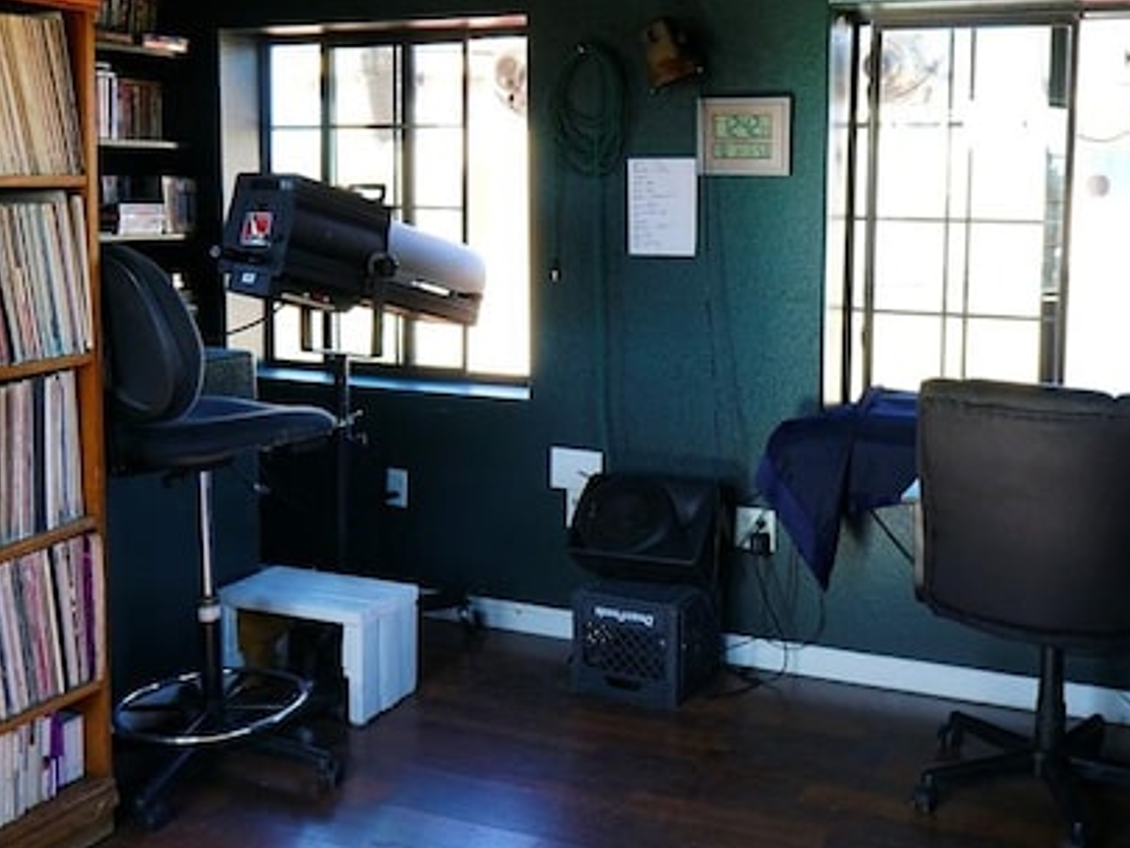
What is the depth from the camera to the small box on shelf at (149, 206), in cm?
420.7
